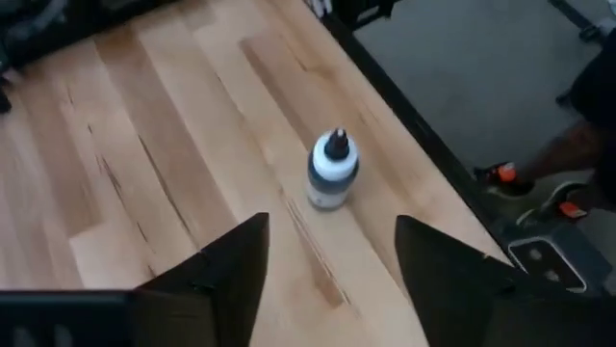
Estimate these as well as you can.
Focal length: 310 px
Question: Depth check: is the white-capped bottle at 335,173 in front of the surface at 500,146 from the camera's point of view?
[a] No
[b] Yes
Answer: [b]

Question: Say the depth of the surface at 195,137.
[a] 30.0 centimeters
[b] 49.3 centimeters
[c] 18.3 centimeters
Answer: [a]

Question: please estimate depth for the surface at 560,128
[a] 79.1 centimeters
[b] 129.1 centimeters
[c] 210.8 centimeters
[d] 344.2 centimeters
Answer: [b]

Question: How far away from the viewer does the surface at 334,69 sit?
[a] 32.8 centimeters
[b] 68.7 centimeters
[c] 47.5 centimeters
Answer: [a]

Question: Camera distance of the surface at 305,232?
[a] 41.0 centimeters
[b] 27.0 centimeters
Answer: [b]

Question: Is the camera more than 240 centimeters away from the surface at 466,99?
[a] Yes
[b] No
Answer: [b]

